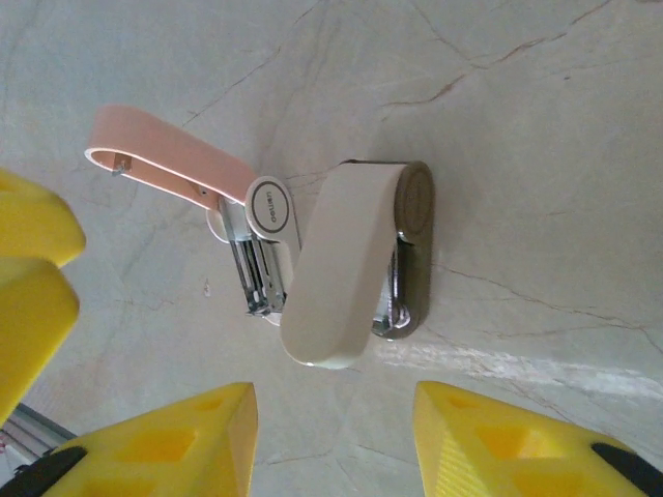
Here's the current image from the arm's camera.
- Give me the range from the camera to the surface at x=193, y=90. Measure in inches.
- about 7.8 in
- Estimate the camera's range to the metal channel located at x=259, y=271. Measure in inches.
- about 6.7 in
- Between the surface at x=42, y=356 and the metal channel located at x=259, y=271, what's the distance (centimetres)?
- about 10.0 cm
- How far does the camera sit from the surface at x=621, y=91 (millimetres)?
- about 103 mm
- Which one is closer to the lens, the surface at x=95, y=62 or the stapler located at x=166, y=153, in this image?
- the stapler located at x=166, y=153
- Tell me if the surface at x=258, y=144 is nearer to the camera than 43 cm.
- yes
